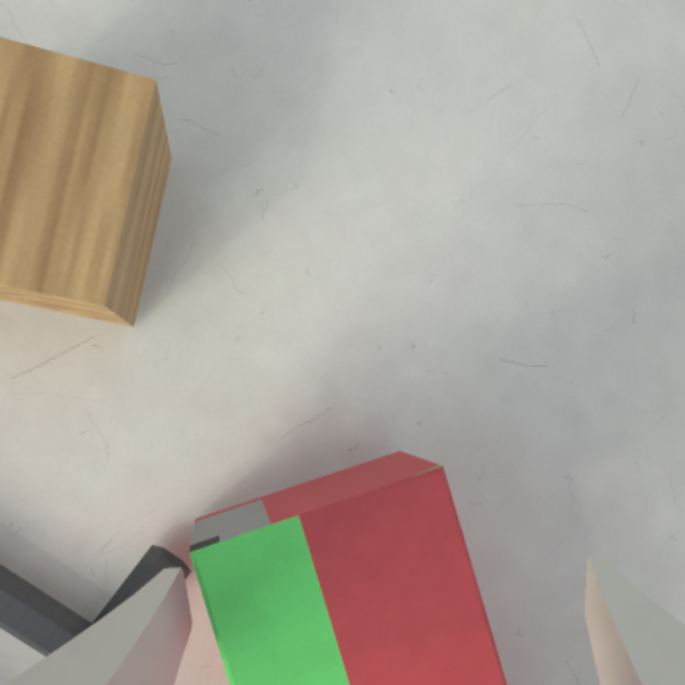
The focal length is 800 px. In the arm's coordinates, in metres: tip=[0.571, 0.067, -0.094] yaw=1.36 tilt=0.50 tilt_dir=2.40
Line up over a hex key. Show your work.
Hex key: pixel (33, 604)
Spot straight below the gripper: (383, 586)
Gap right in the picture ≈ -0.063 m
Gap up in the picture ≈ -0.004 m
Picture right, in the arm's axes = (cos(yaw), sin(yaw)) = (cos(1.36), sin(1.36)) = (0.209, 0.978)
Picture up, in the arm's axes = (-sin(yaw), cos(yaw)) = (-0.978, 0.209)
Move = gap right * picture right + gap up * picture up = -0.063 * (0.209, 0.978) + (-0.004) * (-0.978, 0.209) = (-0.009, -0.062) m
New position = tip + move = (0.571, 0.067) + (-0.009, -0.062) = (0.562, 0.005) m
Distance to move = sqrt((-0.009)^2 + (-0.062)^2) = 0.063 m
Lined up to begin with (within 0.02 m)? 0.063 >= 0.02, so no
